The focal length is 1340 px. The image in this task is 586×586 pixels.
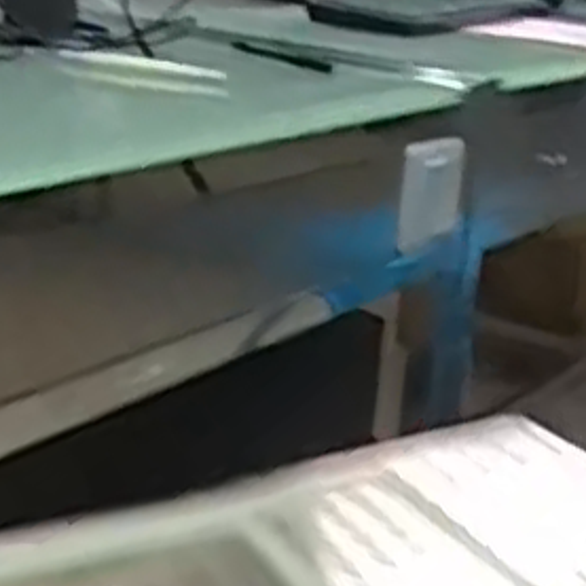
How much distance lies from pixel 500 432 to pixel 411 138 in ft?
1.290

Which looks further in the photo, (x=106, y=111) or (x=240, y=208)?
(x=106, y=111)

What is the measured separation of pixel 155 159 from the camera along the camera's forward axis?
31.17 inches

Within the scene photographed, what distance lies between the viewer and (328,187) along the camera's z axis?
0.952 metres

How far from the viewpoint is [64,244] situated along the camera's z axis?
74.9 cm

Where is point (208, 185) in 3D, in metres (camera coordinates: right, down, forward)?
(-0.053, -0.068, 0.844)

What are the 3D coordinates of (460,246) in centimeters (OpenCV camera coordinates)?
(15.2, -4.3, 121.0)

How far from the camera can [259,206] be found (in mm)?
896

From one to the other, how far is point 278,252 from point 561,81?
41.6cm

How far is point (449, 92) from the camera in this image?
3.481ft

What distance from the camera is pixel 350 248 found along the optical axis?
38.84 inches

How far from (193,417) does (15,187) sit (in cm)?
24.5

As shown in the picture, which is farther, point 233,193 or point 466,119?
point 466,119

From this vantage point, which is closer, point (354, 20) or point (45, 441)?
point (45, 441)

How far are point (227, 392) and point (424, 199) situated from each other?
0.242 metres

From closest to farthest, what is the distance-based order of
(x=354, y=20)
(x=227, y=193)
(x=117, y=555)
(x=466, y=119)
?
(x=117, y=555) → (x=227, y=193) → (x=466, y=119) → (x=354, y=20)

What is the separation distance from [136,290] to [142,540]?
261 millimetres

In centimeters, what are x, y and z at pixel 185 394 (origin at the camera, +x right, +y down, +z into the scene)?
(-6.9, 6.5, 86.5)

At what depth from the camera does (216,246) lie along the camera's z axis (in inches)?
34.18

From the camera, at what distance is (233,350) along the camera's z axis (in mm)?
908

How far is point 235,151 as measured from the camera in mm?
856

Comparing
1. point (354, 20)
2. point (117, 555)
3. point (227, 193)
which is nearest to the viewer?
point (117, 555)

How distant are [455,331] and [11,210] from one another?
66.6cm
